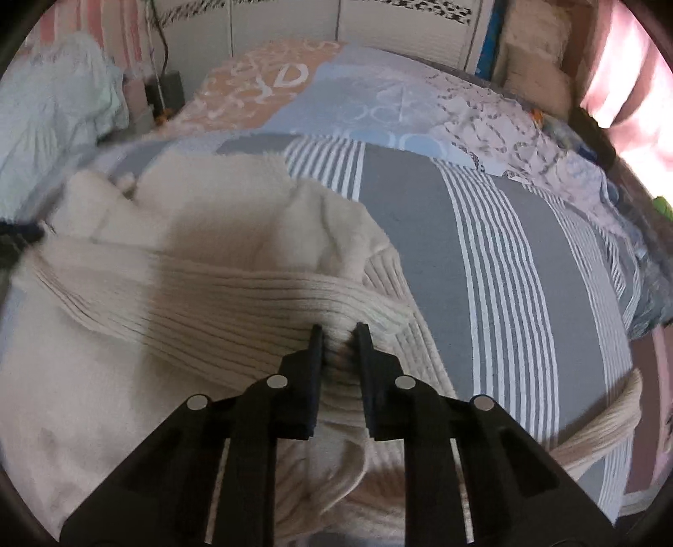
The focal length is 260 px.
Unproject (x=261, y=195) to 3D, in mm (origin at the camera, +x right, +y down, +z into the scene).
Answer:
(-62, -62, 204)

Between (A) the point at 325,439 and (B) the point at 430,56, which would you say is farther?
(B) the point at 430,56

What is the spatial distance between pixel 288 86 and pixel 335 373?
104.3 cm

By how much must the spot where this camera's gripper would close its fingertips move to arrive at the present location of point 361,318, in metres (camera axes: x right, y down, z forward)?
(0.012, -0.012, 0.003)

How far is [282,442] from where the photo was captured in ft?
0.351

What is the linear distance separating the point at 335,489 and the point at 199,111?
1114 millimetres

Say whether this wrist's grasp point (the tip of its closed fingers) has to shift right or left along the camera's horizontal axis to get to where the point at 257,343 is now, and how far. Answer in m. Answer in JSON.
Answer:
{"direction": "left", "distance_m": 0.042}

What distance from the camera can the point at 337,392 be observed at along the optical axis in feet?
0.377

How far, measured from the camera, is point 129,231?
0.550ft

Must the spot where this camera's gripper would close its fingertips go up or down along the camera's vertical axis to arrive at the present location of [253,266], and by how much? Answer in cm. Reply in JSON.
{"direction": "up", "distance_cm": 3.9}

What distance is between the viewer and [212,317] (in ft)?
0.449

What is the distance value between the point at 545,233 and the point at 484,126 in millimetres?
672

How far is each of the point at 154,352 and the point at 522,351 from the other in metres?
0.250

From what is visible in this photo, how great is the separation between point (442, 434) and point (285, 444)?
0.086 m

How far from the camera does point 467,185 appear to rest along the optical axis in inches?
10.15

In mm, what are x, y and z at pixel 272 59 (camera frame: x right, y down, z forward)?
(-303, -998, 901)

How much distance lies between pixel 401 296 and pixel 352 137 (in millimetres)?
373

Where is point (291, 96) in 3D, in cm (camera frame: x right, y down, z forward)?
(-16.1, -61.7, 77.0)

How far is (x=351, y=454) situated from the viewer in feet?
0.329

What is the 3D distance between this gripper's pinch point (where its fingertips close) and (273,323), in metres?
0.035

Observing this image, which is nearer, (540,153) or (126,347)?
(126,347)

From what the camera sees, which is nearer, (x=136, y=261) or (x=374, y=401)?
(x=374, y=401)

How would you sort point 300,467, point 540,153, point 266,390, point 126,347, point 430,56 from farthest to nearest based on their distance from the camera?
1. point 430,56
2. point 540,153
3. point 126,347
4. point 300,467
5. point 266,390

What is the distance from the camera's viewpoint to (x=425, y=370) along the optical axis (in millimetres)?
135

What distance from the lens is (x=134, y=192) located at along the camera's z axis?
192 millimetres

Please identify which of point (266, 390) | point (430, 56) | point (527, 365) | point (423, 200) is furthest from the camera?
point (430, 56)

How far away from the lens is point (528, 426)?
0.388ft
